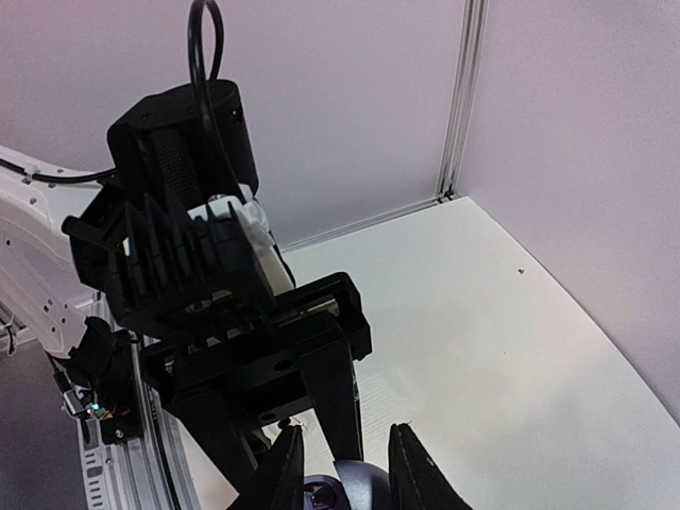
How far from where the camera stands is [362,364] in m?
0.515

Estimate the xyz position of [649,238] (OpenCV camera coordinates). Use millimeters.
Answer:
(464, -23, 408)

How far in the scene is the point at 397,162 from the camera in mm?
738

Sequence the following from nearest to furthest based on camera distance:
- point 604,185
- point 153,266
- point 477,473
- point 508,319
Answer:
point 153,266 < point 477,473 < point 604,185 < point 508,319

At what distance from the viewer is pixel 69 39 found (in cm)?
32.3

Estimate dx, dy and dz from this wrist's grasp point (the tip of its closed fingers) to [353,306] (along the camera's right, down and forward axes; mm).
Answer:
(4, -30, 60)

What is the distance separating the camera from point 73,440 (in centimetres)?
39.9

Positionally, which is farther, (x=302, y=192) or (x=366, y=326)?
(x=302, y=192)

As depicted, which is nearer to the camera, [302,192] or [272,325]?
[272,325]

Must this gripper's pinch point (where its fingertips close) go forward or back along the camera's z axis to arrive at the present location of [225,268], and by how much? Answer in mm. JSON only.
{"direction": "back", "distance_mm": 21}

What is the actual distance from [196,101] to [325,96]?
465mm

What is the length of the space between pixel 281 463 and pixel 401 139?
703 mm

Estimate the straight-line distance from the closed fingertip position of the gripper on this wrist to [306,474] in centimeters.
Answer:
38.6

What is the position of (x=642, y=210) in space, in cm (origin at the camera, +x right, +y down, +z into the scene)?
(44.9, -6.4, 40.9)

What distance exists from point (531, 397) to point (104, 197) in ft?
1.865

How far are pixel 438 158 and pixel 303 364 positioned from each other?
745mm

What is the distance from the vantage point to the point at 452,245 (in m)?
0.687

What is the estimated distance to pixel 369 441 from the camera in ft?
1.422

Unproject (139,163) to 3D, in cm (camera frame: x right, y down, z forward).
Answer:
(-10.3, -4.6, 16.2)

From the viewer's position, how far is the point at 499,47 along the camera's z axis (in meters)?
0.552

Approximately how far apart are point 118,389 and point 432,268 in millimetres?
567

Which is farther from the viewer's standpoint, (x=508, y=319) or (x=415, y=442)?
(x=508, y=319)

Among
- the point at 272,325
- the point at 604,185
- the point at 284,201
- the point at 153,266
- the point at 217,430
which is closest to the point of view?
the point at 153,266

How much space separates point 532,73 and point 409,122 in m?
0.263

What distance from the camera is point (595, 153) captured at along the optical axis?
0.460 m

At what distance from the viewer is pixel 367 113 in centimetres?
62.5

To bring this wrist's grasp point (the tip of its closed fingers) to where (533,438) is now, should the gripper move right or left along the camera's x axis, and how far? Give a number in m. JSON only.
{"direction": "right", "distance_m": 0.270}
